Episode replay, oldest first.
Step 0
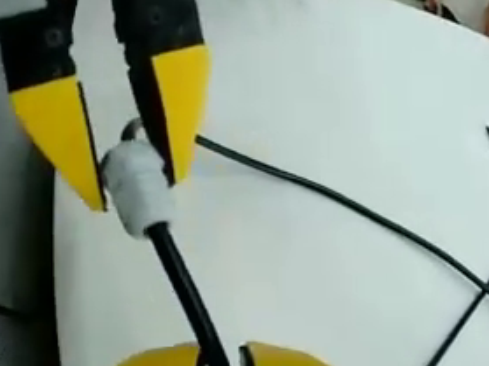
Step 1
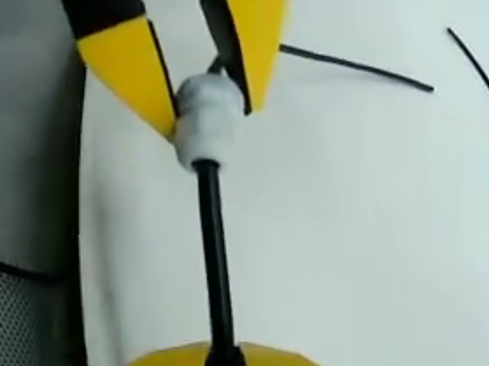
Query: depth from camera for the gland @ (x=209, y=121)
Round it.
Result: approx. 11 cm
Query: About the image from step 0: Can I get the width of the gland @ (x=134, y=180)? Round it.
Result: approx. 2 cm
